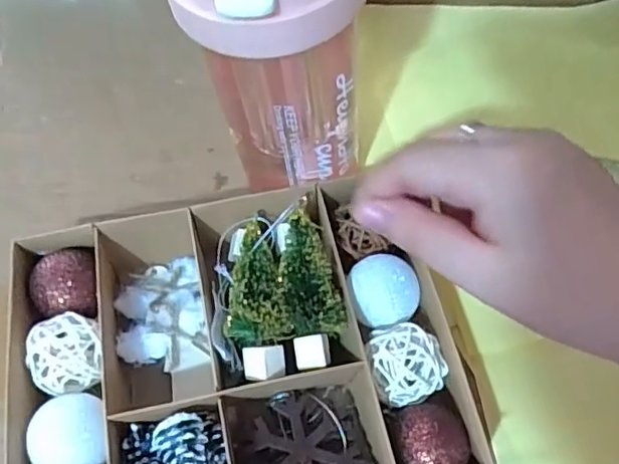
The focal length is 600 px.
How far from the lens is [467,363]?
0.324 m

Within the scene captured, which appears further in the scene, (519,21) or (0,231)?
(519,21)

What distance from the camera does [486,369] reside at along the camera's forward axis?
0.318 metres

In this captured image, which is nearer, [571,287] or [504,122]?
[571,287]

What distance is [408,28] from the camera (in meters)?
0.434

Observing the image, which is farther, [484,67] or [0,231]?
[484,67]

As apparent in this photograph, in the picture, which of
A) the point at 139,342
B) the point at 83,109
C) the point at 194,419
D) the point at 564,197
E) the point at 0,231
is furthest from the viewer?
the point at 83,109

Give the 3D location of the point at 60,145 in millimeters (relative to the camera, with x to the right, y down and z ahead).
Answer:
(-164, -57, 393)

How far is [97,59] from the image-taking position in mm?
423

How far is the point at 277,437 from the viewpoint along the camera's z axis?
0.943 feet

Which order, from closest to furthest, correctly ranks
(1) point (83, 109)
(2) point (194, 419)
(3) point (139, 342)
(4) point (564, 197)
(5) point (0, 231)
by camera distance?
1. (4) point (564, 197)
2. (2) point (194, 419)
3. (3) point (139, 342)
4. (5) point (0, 231)
5. (1) point (83, 109)

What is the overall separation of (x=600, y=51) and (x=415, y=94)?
146 millimetres

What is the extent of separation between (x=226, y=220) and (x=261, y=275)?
0.164 ft

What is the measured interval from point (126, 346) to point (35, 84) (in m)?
0.218

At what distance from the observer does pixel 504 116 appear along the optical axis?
1.283 feet

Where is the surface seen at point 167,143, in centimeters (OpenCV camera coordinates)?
(-9.3, -5.8, 39.1)

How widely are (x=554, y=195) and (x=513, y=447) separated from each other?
0.150 metres

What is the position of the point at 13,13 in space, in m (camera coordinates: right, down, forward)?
(-0.220, -0.162, 0.444)

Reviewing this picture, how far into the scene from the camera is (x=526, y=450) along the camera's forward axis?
0.302m

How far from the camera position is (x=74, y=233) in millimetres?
321

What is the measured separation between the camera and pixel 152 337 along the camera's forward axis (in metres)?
0.313

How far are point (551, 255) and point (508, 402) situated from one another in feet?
0.397

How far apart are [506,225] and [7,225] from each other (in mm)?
293
